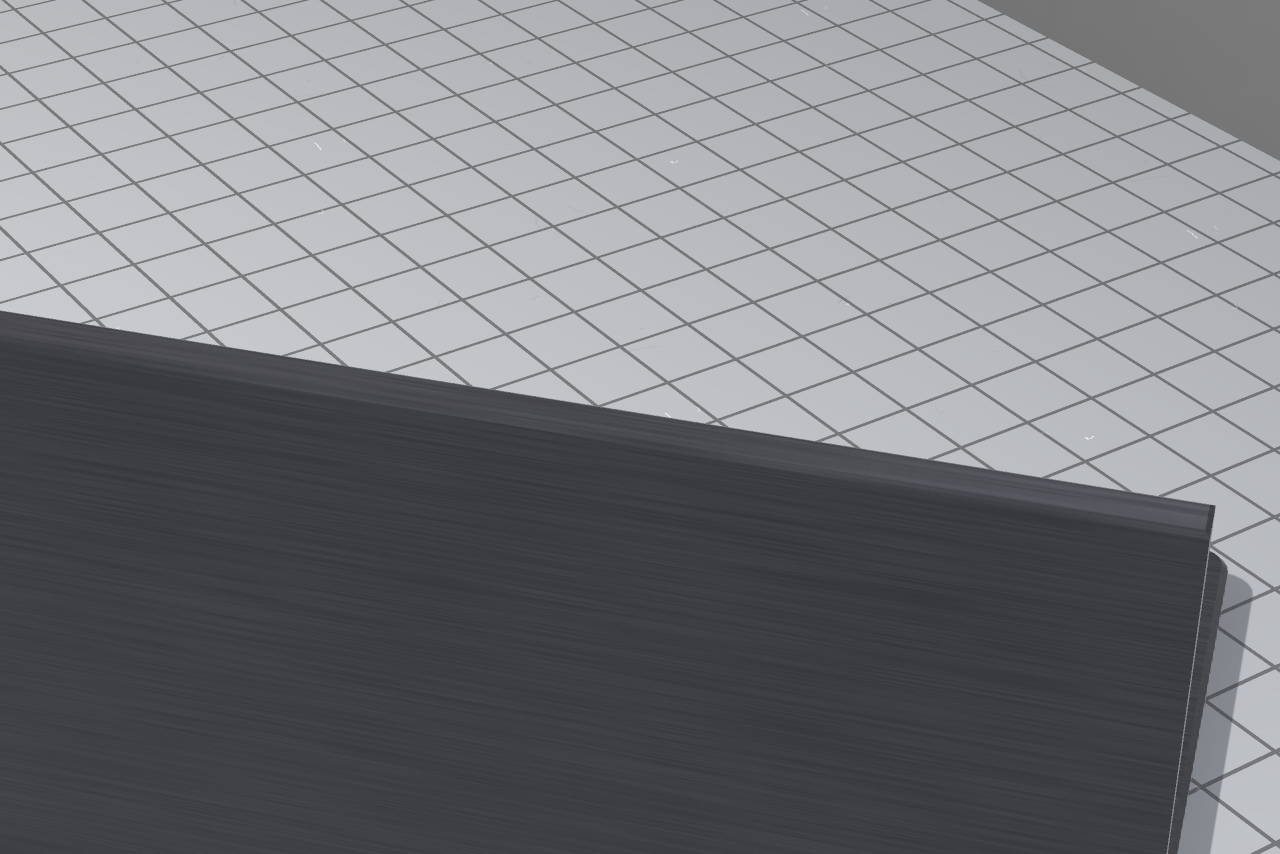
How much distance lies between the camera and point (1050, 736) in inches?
22.45

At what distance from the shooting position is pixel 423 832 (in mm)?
661

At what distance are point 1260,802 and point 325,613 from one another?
0.296m

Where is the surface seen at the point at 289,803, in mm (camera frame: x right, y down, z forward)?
(-80, 86, 667)

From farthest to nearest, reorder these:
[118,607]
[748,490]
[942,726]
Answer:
[118,607], [942,726], [748,490]

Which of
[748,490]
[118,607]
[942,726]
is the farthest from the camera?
[118,607]

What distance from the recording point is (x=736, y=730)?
59.7 cm

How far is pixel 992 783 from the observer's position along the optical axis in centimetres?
58.7

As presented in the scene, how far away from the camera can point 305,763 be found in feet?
2.138

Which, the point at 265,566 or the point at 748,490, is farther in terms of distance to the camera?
the point at 265,566

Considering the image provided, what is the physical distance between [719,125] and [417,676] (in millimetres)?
539

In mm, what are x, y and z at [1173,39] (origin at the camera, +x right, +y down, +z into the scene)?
(227, -165, 1237)

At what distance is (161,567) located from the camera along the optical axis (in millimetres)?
608

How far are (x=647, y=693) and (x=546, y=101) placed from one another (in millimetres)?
569

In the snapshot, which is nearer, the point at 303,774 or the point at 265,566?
the point at 265,566

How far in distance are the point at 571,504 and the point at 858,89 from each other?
62.0 cm

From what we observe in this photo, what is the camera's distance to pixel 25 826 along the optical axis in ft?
2.324

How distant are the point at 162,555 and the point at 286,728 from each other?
5.9 centimetres

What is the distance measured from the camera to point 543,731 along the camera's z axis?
616 mm

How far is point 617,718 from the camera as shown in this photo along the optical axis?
0.605m

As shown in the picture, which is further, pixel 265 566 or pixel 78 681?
pixel 78 681

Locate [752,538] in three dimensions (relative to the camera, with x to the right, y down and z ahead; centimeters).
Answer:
(2.1, 2.1, 54.8)

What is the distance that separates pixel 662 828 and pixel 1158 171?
0.530m
